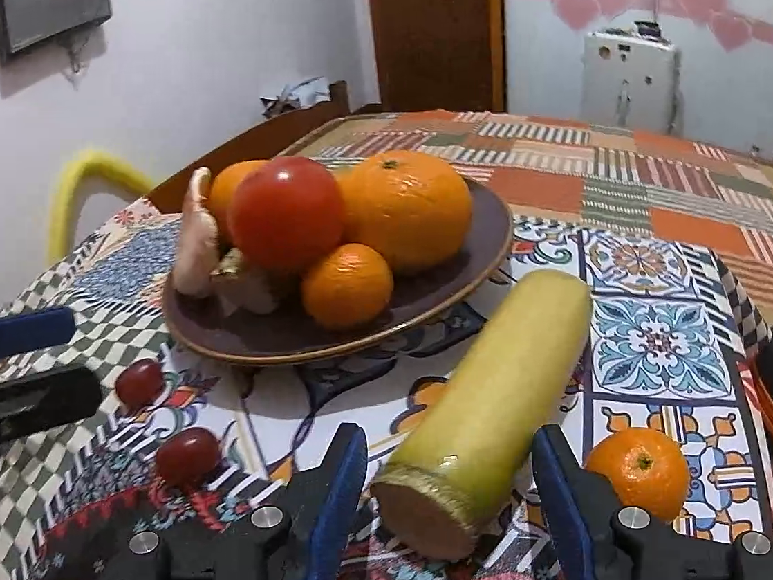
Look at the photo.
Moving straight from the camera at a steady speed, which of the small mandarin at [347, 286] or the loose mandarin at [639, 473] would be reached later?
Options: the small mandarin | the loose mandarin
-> the small mandarin
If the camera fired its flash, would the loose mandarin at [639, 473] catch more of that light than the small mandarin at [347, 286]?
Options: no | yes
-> yes
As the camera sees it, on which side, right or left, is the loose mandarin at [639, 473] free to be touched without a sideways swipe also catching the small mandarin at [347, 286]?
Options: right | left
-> right
